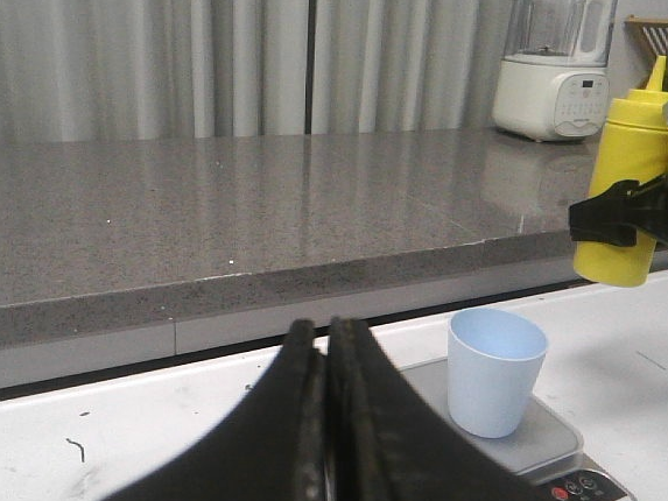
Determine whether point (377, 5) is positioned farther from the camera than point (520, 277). yes
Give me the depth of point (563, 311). ~74.3 cm
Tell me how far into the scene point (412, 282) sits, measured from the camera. ~68.2 cm
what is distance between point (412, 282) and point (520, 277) ~18.1 cm
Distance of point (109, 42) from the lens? ~106.0 cm
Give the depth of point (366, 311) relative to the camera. ~68.3 cm
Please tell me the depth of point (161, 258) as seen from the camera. ~61.3 cm
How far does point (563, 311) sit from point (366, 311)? ~26.3 cm
